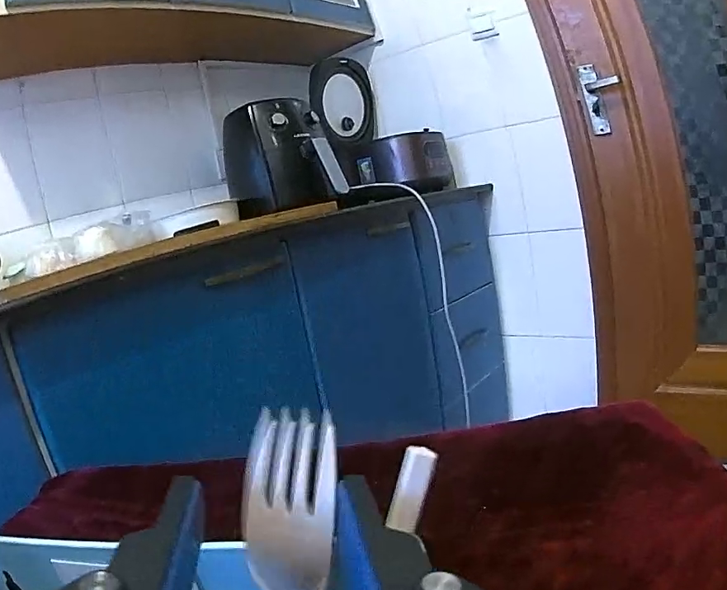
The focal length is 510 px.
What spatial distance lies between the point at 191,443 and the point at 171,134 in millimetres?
882

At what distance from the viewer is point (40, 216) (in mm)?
946

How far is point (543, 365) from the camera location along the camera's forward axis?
1423mm

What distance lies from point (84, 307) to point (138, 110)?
0.797 m

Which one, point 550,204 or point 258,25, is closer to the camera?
point 258,25

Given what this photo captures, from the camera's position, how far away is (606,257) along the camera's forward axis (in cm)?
121.5

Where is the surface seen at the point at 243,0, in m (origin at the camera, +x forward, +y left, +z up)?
(1.039, 0.245, 0.713)

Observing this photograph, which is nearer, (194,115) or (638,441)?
(638,441)

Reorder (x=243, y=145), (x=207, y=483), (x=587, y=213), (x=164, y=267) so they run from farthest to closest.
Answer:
1. (x=587, y=213)
2. (x=243, y=145)
3. (x=164, y=267)
4. (x=207, y=483)

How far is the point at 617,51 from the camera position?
1044 mm

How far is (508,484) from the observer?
0.316m

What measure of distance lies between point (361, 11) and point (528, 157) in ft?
2.159

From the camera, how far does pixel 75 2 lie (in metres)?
0.733

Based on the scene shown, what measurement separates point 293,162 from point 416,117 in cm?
54.8

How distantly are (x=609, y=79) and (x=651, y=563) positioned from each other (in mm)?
1190

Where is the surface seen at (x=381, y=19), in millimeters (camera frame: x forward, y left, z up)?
(1427, -93, 865)

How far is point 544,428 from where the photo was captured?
0.380 metres

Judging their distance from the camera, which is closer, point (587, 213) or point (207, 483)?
point (207, 483)

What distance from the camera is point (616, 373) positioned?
125.8 cm

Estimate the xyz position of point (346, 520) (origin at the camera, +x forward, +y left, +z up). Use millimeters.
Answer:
(106, 2, -50)

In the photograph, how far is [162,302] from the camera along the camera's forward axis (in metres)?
0.649

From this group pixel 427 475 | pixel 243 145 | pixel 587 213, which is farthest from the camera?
pixel 587 213

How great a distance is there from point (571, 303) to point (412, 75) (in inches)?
31.38
